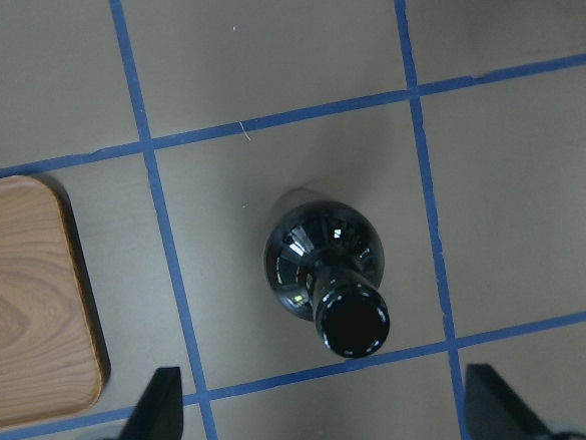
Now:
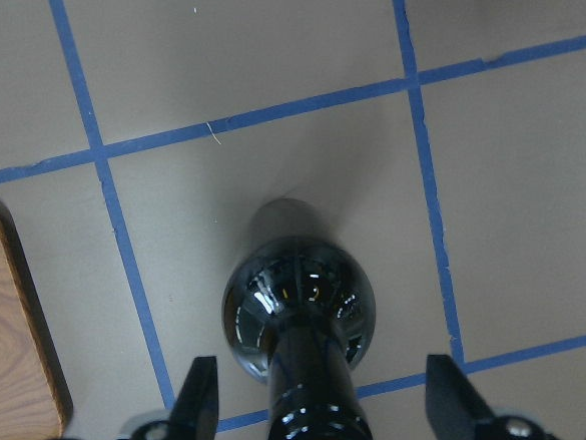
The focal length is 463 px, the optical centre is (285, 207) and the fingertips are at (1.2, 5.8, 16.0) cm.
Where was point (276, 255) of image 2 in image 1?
[306, 214]
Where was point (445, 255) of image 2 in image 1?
[439, 241]
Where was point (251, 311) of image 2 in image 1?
[288, 258]
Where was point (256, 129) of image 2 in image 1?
[281, 129]
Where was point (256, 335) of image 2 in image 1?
[294, 274]
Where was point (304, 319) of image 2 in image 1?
[331, 252]
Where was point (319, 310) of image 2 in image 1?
[343, 247]
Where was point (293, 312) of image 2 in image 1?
[322, 248]
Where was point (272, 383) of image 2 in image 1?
[314, 287]
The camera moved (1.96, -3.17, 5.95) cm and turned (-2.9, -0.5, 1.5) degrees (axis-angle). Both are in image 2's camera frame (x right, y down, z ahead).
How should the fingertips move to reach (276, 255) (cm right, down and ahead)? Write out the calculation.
Match in image 1: (306, 214)
Lens distortion: small
Corrected for the turn = (306, 214) rotated by (2.9, 0.5, -1.5) degrees = (310, 190)
Parallax in y = 190 − 255 = -65 px
Pixels from centre = 190 − 207 = -17 px
Depth = (focal length × move down − pixels from centre × move ahead) / parallax = (463 × (-3.17) − (-17) × 5.95) / (-65) = (-1467.71 − (-101.15)) / (-65) = -1366.56 / (-65) = 21.0 cm
Right of the camera = (x − centre x) × depth / focal length = (276 − 285) × 21.0 / 463 = -0.4 cm
Down from the camera = (y − centre y) × depth / focal length = (255 − 207) × 21.0 / 463 = 2.2 cm
From the fingertips = (right, down, depth) − fingertips = (-0.4, 2.2, 21.0) − (1.2, 5.8, 16.0) = (-1.6, -3.6, 5.0) cm
Between the fingers? no
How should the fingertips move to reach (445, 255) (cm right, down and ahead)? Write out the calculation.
Match in image 1: (439, 241)
Lens distortion: small
Corrected for the turn = (439, 241) rotated by (2.9, 0.5, -1.5) degrees = (444, 213)
Parallax in y = 213 − 255 = -42 px
Pixels from centre = 213 − 207 = 6 px
Depth = (focal length × move down − pixels from centre × move ahead) / parallax = (463 × (-3.17) − 6 × 5.95) / (-42) = (-1467.71 − 35.7) / (-42) = -1503.41 / (-42) = 35.8 cm
Right of the camera = (x − centre x) × depth / focal length = (445 − 285) × 35.8 / 463 = 12.4 cm
Down from the camera = (y − centre y) × depth / focal length = (255 − 207) × 35.8 / 463 = 3.7 cm
From the fingertips = (right, down, depth) − fingertips = (12.4, 3.7, 35.8) − (1.2, 5.8, 16.0) = (11.2, -2.1, 19.8) cm
Between the fingers? no
